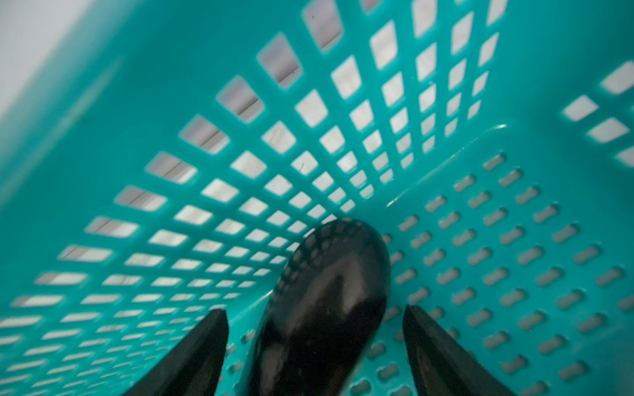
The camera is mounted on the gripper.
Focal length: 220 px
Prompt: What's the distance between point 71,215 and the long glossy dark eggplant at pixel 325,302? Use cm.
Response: 7.5 cm or so.

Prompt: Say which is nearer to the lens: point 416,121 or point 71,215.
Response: Point 71,215 is closer to the camera.

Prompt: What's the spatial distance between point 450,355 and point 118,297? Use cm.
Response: About 10.8 cm.

